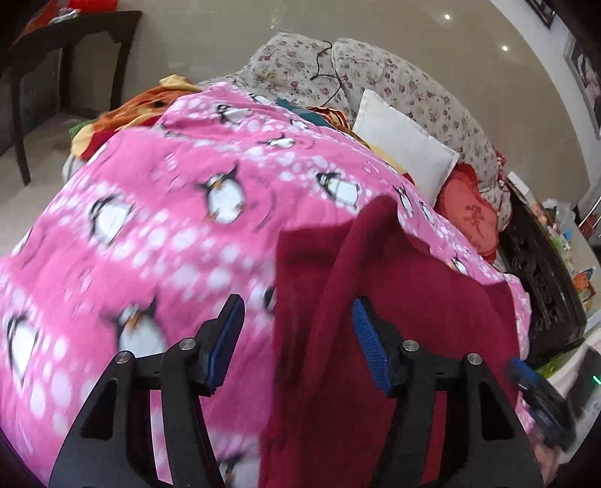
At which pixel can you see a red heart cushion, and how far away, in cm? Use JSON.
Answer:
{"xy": [473, 218], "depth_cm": 68.3}

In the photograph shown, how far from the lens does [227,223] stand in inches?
6.85

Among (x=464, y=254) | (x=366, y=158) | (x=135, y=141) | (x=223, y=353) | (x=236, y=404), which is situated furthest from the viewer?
(x=464, y=254)

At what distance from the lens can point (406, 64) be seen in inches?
22.52

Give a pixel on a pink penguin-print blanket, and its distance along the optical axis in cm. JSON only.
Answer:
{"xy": [169, 233], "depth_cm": 16.1}

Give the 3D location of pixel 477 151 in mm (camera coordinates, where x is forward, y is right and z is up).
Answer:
(677, 735, 386)

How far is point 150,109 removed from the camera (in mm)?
323

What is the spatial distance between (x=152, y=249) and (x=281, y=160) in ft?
0.471

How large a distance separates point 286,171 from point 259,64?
0.670m

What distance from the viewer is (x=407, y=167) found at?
0.614 meters

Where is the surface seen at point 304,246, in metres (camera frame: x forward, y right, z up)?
(0.167, 0.005, 0.000)

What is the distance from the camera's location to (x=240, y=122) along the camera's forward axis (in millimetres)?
299

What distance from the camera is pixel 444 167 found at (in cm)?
64.3

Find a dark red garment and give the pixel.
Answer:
(438, 300)

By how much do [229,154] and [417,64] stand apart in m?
1.044

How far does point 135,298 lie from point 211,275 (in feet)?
0.189

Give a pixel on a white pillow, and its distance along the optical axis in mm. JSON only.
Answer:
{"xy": [406, 139], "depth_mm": 601}

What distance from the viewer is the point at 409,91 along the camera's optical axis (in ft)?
1.982

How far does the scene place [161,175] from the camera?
0.177 metres

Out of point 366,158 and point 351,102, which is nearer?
point 366,158

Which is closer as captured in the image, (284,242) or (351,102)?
(284,242)
